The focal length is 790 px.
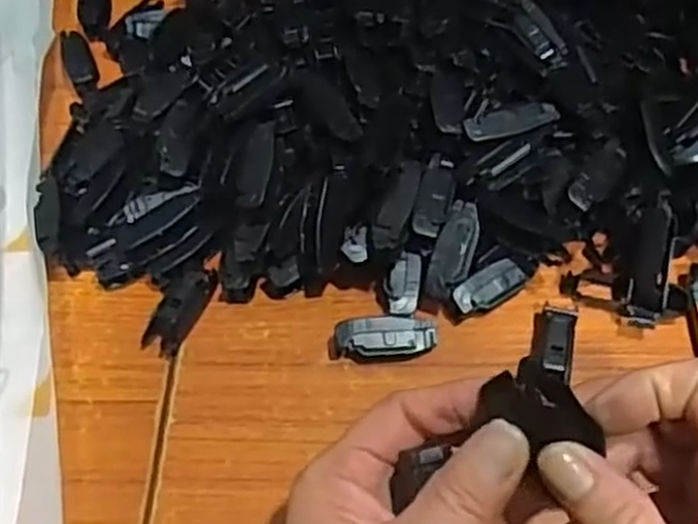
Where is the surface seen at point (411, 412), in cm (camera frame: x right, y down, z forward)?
(2.3, 5.5, 28.9)

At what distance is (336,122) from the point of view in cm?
40.4

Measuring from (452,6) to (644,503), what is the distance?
277 mm

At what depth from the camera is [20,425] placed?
1.235 feet

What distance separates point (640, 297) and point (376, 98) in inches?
6.29

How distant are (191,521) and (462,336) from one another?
0.152 m

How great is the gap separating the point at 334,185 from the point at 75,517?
0.629 feet

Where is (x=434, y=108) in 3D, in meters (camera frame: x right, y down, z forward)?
(0.043, -0.076, 0.394)

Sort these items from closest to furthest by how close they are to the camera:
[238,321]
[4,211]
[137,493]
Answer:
[137,493] → [238,321] → [4,211]

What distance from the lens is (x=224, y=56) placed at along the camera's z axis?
42.4cm

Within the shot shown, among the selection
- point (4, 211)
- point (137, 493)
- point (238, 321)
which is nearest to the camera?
point (137, 493)

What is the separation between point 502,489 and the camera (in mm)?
257

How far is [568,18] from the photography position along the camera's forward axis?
454mm

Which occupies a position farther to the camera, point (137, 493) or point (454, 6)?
point (454, 6)

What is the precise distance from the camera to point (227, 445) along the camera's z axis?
362mm

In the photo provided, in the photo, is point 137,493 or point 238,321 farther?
point 238,321

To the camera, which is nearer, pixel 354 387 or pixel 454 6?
pixel 354 387

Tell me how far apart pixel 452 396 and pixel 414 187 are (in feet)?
0.418

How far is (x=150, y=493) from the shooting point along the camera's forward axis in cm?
35.2

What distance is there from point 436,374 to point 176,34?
24.8cm

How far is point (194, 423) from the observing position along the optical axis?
368 millimetres

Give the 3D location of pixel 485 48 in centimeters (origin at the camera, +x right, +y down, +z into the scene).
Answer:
(7.1, -11.1, 41.6)

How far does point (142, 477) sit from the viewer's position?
1.172ft
